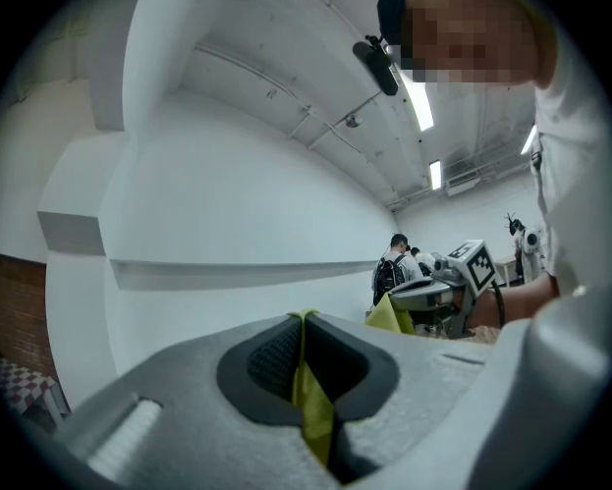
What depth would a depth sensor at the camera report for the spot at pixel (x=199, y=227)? 0.75 m
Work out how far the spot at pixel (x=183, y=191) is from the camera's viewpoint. 0.72 m
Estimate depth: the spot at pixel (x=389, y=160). 2.48 m
